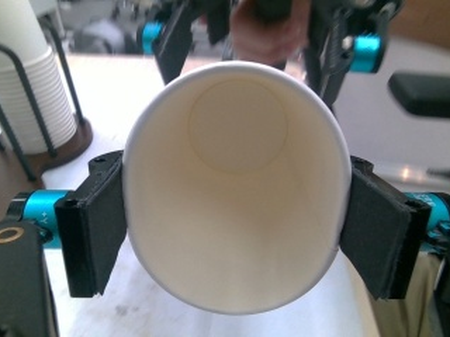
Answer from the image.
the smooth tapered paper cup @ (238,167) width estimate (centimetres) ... 6.5
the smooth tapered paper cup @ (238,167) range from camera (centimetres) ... 15.0
